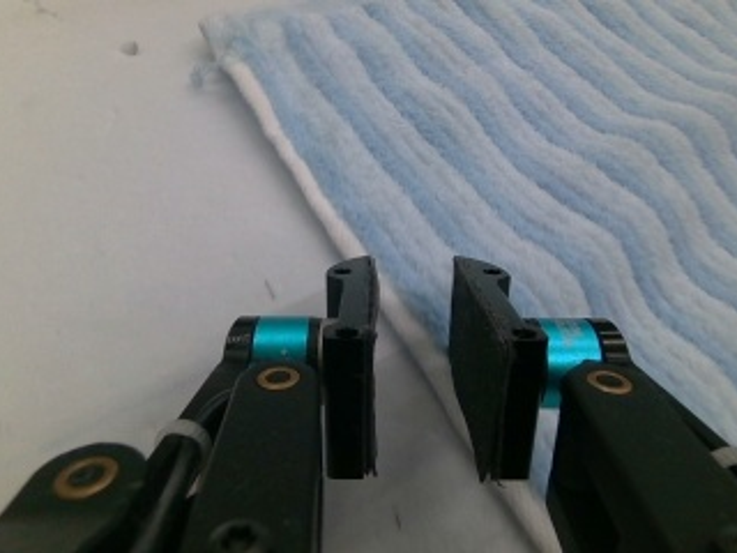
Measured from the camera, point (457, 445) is 11 cm away.
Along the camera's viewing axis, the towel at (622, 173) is 15 cm out.
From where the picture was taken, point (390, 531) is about 9 cm away.
